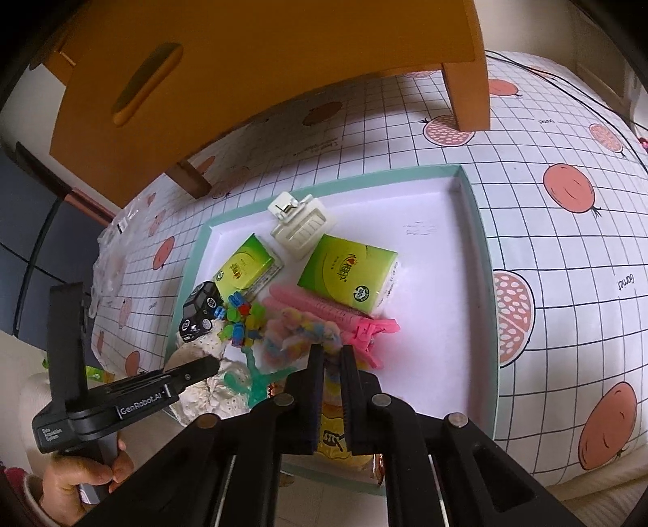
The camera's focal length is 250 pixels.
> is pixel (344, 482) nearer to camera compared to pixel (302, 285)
yes
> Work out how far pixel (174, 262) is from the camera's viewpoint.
approx. 34.0 cm
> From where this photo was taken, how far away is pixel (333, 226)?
approx. 22.3 cm
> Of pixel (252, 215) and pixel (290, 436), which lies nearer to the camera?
pixel (290, 436)
